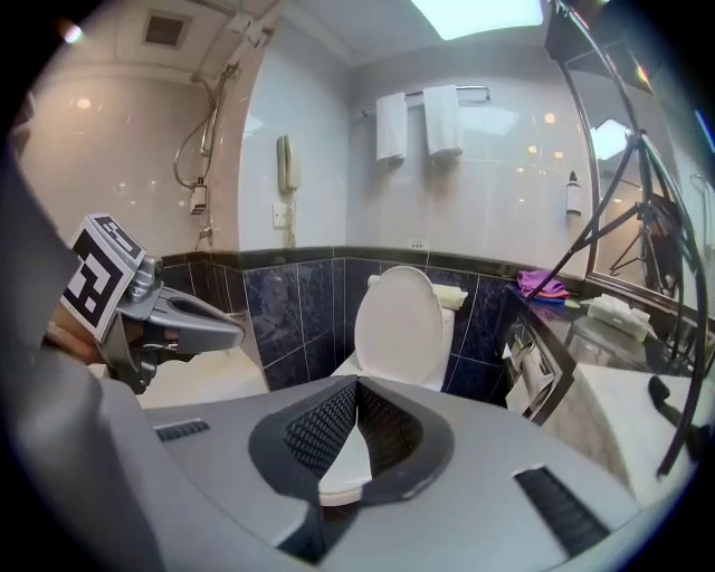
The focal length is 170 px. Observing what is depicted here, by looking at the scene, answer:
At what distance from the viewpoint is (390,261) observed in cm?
81.9

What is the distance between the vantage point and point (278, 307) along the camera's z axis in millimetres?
650

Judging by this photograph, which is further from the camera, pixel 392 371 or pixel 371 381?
pixel 392 371

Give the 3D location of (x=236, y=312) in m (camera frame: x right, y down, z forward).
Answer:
(-0.528, 0.086, 0.634)

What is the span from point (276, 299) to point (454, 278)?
0.749m

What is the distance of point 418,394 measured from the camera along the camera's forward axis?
3.13 inches

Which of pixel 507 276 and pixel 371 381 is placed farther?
pixel 507 276

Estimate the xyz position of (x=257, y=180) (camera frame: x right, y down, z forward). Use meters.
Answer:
(-0.344, -0.381, 0.461)

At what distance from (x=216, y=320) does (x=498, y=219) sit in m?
0.857

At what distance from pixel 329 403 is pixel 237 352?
94.4 cm

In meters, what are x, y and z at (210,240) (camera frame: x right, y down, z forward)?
(-0.760, -0.266, 0.683)

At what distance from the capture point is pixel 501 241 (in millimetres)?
534

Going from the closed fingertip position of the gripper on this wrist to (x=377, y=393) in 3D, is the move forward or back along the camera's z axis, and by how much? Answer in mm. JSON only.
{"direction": "back", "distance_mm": 18}

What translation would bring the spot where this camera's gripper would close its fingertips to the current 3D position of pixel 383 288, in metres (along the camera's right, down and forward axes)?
(0.105, -0.067, 0.546)

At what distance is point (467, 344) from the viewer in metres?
0.696

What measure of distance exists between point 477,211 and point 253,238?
848mm

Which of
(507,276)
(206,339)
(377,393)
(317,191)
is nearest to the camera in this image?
(377,393)

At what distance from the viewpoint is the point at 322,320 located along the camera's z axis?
90.0 centimetres

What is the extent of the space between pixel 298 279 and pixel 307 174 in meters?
0.463

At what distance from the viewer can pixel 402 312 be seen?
2.025 ft

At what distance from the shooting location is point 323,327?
0.917 meters

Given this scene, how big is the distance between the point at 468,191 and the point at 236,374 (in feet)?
4.058

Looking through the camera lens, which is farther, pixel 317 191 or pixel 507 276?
pixel 317 191

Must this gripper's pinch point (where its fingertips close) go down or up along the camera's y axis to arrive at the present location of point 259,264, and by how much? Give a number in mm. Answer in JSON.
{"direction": "up", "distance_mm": 154}

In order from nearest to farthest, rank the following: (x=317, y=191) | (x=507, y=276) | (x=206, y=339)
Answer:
1. (x=206, y=339)
2. (x=507, y=276)
3. (x=317, y=191)

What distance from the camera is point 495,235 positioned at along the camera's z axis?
541 mm

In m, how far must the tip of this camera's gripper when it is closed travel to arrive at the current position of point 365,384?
0.015
